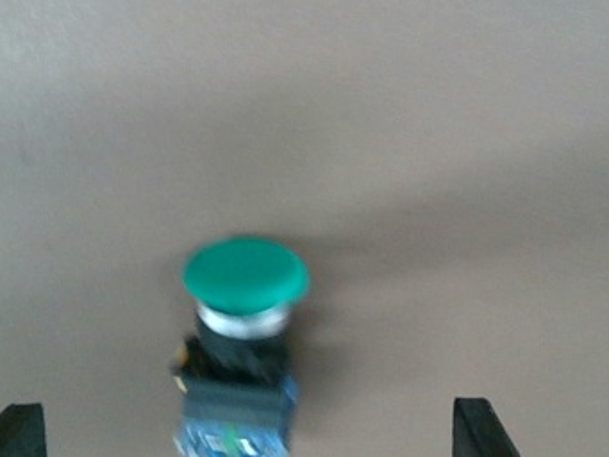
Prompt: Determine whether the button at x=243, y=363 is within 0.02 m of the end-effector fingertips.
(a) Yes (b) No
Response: b

